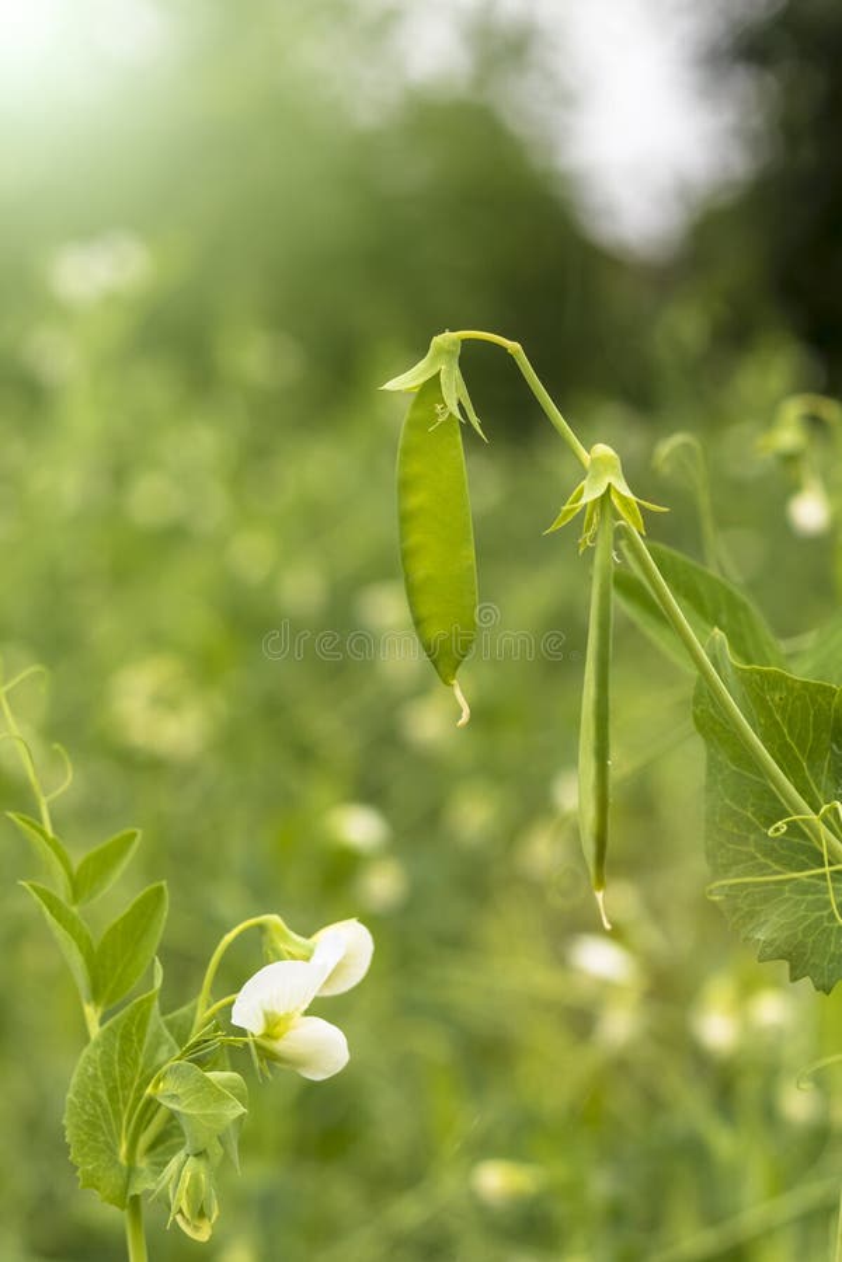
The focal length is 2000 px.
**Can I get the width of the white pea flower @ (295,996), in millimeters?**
18 mm.

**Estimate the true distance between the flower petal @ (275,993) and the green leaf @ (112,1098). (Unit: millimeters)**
33 mm.

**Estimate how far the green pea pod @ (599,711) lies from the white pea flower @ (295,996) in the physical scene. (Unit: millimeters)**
66 mm.

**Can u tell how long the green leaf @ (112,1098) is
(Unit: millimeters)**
34 mm.

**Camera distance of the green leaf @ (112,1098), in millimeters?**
316 mm.

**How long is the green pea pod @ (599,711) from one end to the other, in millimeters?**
64 mm.

